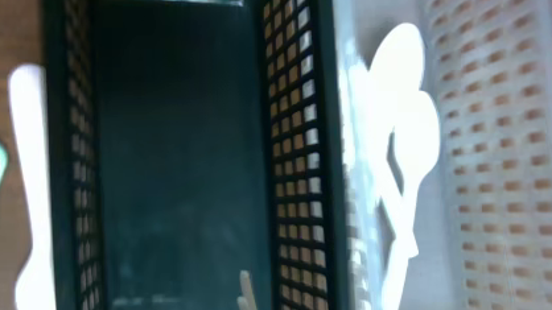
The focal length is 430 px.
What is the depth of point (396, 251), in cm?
30.2
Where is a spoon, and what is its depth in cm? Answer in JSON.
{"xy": [28, 104], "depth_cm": 24.1}
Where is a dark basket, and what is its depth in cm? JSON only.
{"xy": [194, 129], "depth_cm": 26.4}
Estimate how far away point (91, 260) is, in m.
0.21
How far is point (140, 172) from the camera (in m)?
0.26
